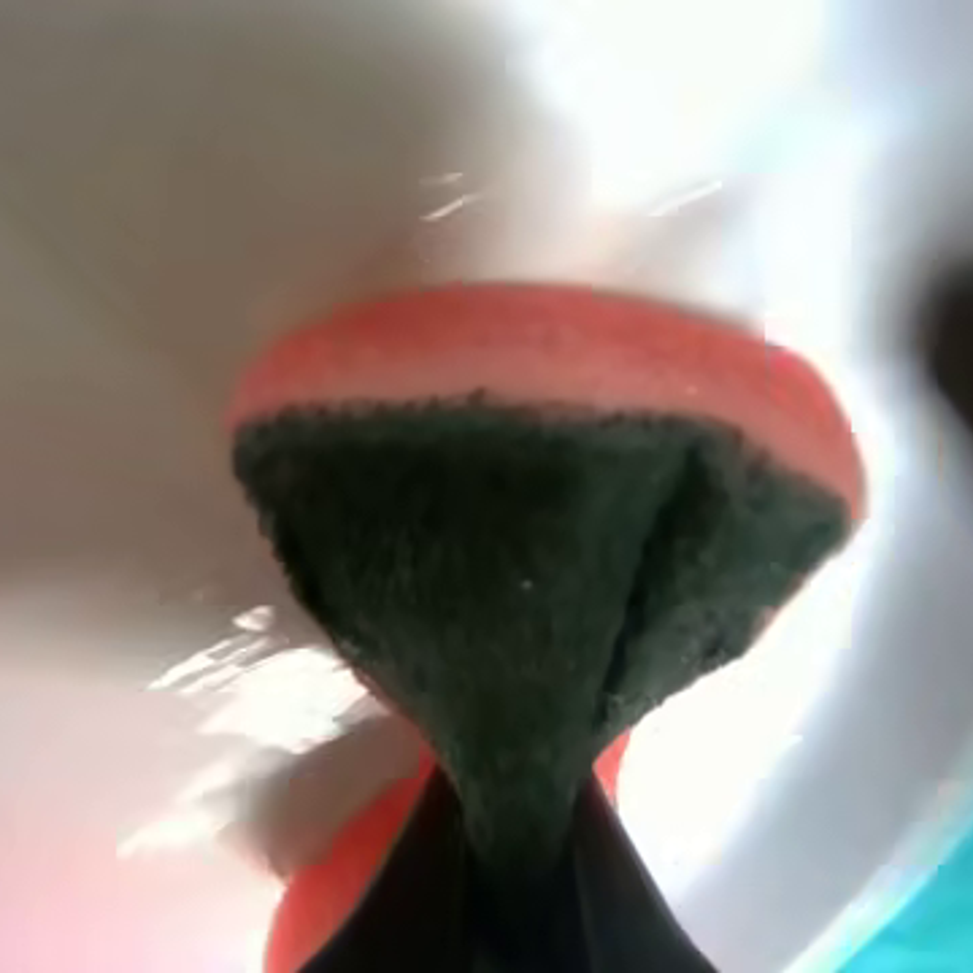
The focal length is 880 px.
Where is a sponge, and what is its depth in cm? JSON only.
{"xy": [550, 468], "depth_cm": 6.9}
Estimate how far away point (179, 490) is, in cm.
8.6
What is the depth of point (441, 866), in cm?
6.8
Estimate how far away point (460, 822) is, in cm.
7.5
